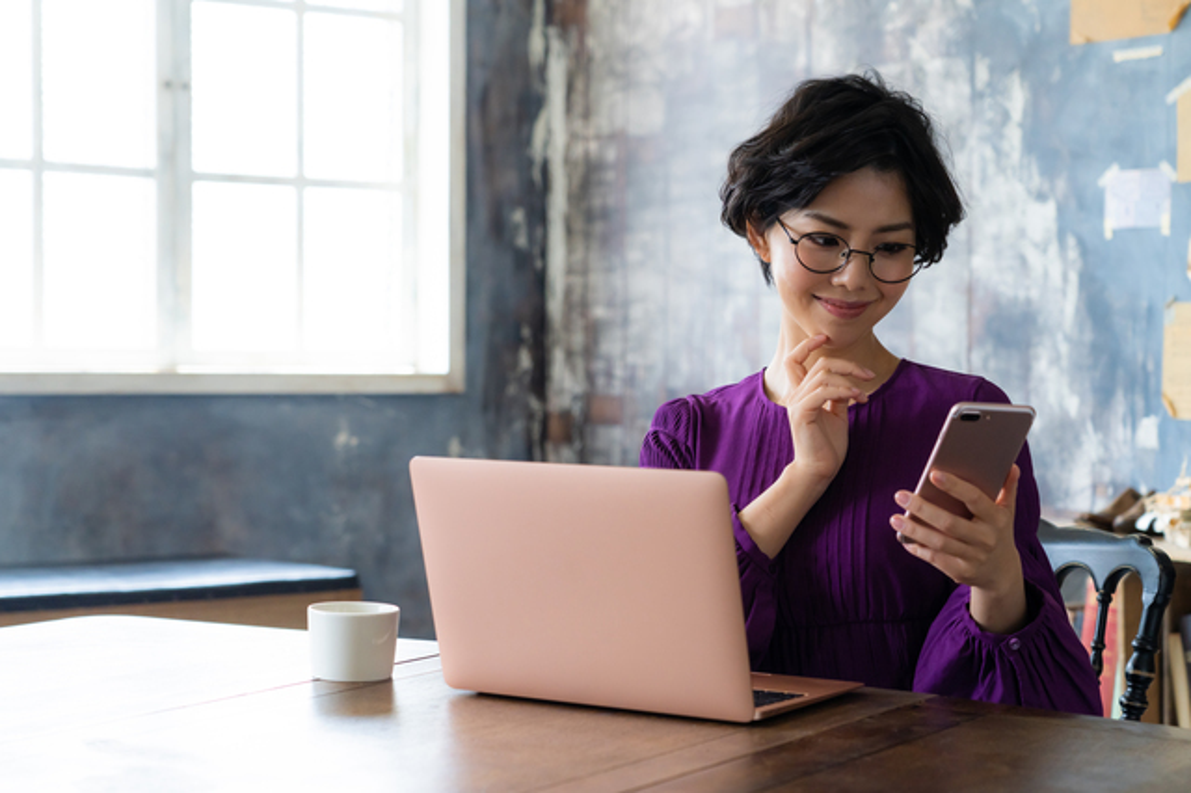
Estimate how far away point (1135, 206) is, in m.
2.938
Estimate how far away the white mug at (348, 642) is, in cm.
141.5
